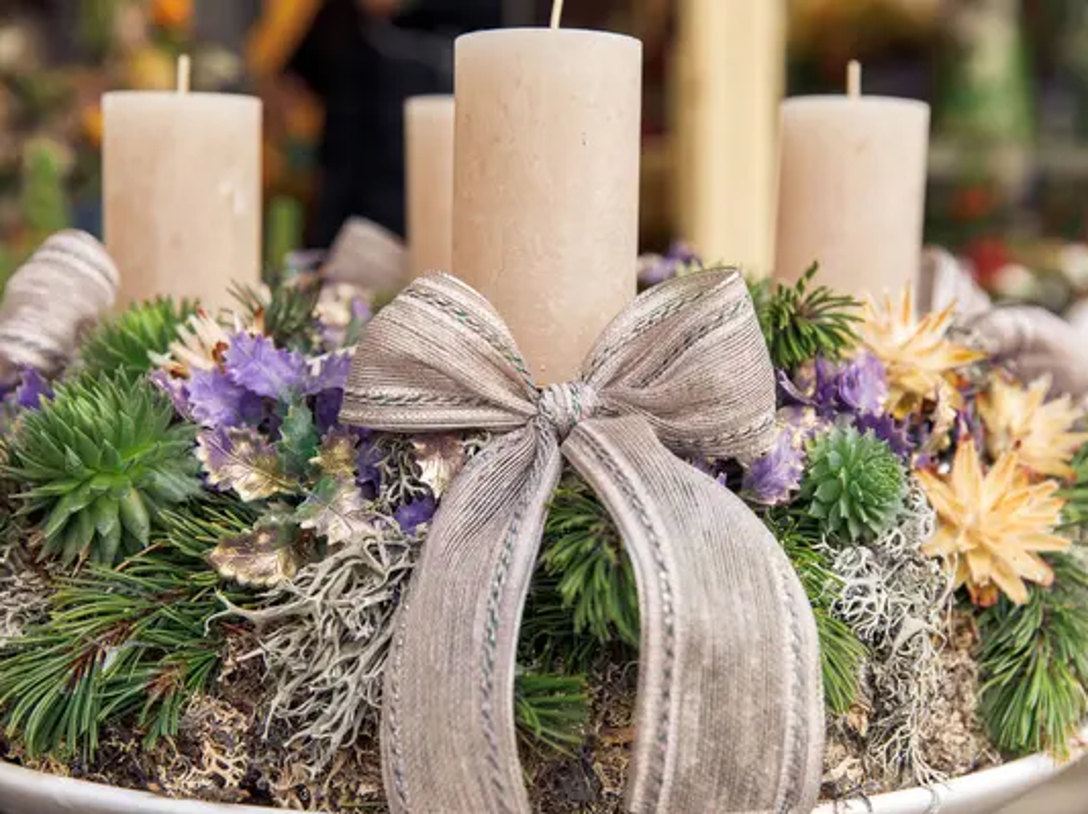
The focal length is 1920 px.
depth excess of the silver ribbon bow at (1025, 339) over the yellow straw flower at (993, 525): 0.118 m.
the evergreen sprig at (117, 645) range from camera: 0.661 m.
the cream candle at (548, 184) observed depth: 0.709 m.
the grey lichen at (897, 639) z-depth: 0.682 m.
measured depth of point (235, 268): 0.884 m.
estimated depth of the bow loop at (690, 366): 0.669 m.
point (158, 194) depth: 0.855 m.
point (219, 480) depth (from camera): 0.689 m.
